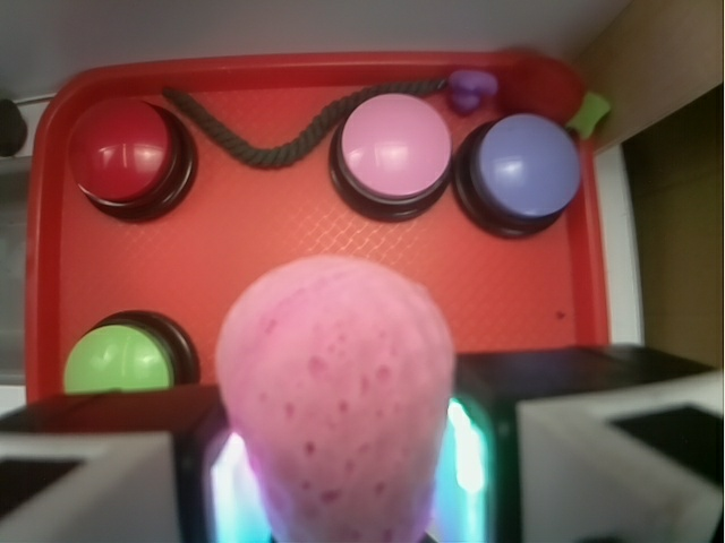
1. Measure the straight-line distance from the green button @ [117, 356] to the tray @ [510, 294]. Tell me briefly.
It's about 26.4 cm.
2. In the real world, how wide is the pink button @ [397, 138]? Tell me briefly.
6.8 cm or so.
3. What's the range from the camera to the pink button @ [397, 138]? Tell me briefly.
23.4 cm.
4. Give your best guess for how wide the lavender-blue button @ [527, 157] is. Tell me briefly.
7.0 cm or so.
